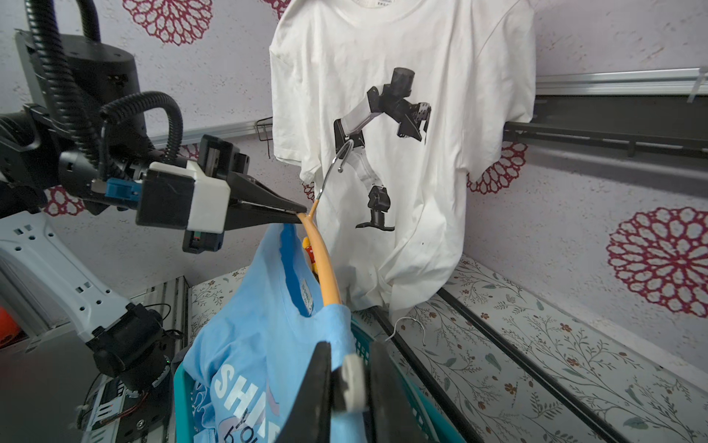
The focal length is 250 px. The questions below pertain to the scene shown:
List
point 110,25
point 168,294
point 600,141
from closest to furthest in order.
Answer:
point 600,141 < point 110,25 < point 168,294

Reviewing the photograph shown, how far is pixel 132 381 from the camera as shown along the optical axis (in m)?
0.410

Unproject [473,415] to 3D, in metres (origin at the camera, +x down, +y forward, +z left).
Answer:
(0.285, 0.381, -0.190)

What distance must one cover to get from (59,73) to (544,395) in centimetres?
62.8

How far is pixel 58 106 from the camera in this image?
134 mm

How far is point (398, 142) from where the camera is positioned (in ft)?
1.518

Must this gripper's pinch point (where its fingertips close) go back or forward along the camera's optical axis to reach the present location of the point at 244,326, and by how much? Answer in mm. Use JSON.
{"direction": "forward", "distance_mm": 232}

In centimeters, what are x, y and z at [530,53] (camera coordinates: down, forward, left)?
(-22.4, 36.2, -26.4)

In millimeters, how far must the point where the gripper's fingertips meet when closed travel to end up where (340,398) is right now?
27

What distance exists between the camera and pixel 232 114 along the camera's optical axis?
0.664m

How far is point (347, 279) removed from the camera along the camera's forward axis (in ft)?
1.860

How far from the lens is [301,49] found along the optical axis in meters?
0.441

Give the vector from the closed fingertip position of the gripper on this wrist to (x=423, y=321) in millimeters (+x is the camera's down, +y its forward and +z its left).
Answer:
(161, 440, -157)

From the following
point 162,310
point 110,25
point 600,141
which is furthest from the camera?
point 162,310

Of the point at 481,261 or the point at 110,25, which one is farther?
the point at 481,261

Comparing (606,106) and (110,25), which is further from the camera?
(110,25)

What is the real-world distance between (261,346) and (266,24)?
70.1 cm

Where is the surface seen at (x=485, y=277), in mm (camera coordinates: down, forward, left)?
(144, 633, -343)

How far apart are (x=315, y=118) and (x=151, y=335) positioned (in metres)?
0.459

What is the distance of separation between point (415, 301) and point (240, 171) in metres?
0.423

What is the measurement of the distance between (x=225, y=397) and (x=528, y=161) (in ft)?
2.212

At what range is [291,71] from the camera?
466 mm

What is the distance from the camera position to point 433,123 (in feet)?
1.370

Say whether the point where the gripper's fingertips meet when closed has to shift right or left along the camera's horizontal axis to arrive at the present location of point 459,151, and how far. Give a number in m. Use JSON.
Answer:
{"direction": "right", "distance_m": 0.175}

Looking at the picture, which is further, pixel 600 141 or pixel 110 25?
pixel 110 25

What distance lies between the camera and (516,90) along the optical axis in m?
0.396

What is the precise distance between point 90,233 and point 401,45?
80.3 cm
